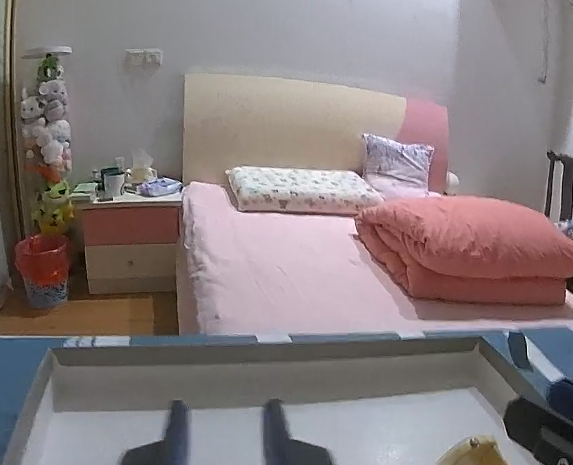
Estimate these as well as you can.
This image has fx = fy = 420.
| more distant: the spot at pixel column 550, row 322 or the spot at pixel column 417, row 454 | spot at pixel column 550, row 322 |
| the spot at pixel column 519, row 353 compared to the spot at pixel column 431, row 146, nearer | spot at pixel column 519, row 353 |
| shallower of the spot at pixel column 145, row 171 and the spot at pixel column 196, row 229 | spot at pixel column 196, row 229 |
